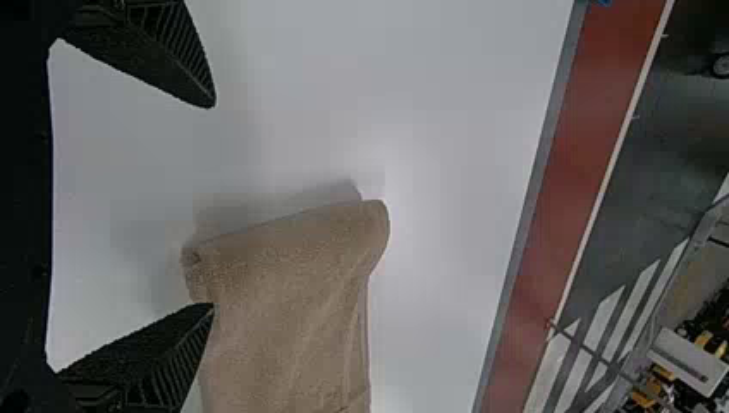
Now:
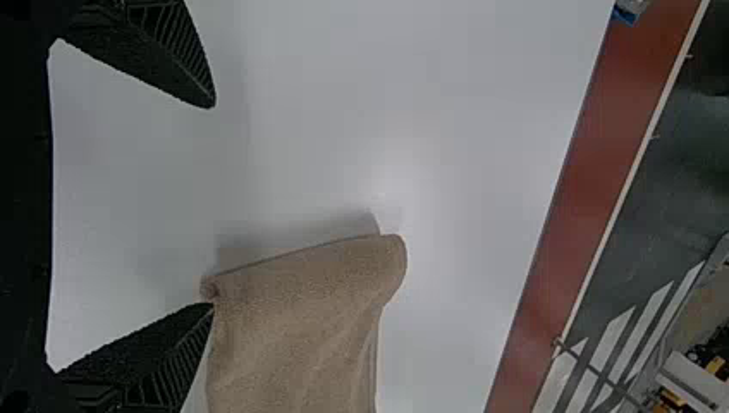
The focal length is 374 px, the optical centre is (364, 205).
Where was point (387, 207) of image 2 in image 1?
[369, 173]
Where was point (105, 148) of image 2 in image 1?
[73, 108]
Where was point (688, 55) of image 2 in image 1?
[664, 35]
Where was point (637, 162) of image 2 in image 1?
[619, 143]
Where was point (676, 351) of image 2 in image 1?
[666, 328]
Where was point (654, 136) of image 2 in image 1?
[634, 116]
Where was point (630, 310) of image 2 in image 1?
[619, 290]
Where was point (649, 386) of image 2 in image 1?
[641, 363]
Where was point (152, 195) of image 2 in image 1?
[126, 158]
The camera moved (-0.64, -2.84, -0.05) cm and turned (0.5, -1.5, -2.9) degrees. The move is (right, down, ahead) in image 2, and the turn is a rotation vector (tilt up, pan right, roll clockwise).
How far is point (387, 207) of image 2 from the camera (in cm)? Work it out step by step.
In image 1: (369, 173)
Lens distortion: small
Corrected for the turn = (369, 173) rotated by (-0.5, 1.5, 2.9) degrees = (380, 177)
Disparity in y = 177 − 207 = -30 px
Pixels from centre = 177 − 205 = -28 px
Depth = (focal length × move down − pixels from centre × move ahead) ÷ disparity = (374 × (-2.84) − (-28) × (-0.05)) ÷ (-30) = (-1062.16 − 1.4) ÷ (-30) = -1063.56 ÷ (-30) = 35.5 cm
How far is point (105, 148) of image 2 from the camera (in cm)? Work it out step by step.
In image 1: (73, 108)
Lens distortion: small
Corrected for the turn = (73, 108) rotated by (-0.5, 1.5, 2.9) degrees = (94, 99)
Disparity in y = 99 − 148 = -49 px
Pixels from centre = 99 − 205 = -106 px
Depth = (focal length × move down − pixels from centre × move ahead) ÷ disparity = (374 × (-2.84) − (-106) × (-0.05)) ÷ (-49) = (-1062.16 − 5.3) ÷ (-49) = -1067.46 ÷ (-49) = 21.8 cm
